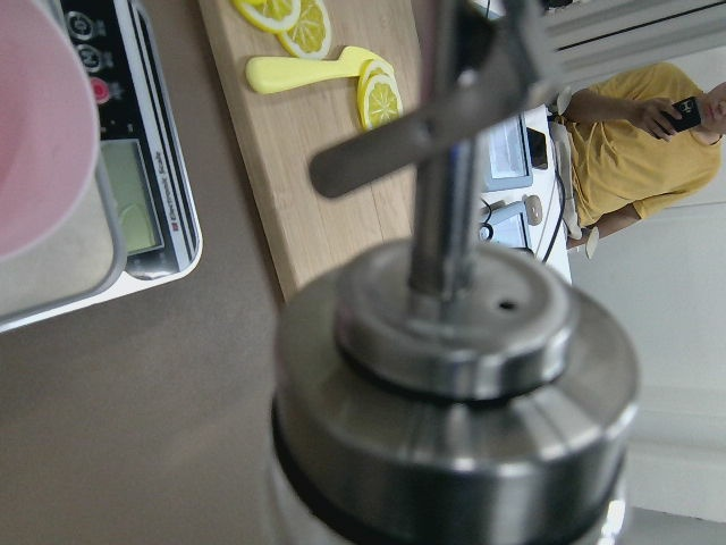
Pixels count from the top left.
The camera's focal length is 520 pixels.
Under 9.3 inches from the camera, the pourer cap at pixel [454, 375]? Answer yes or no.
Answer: Yes
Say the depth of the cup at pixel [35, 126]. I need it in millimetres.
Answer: 208 millimetres
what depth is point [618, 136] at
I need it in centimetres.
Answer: 169.3 centimetres
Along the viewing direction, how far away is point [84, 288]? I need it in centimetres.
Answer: 22.2 centimetres
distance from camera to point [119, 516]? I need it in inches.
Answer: 10.4 inches
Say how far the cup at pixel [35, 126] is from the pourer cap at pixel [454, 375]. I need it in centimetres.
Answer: 19.3 centimetres
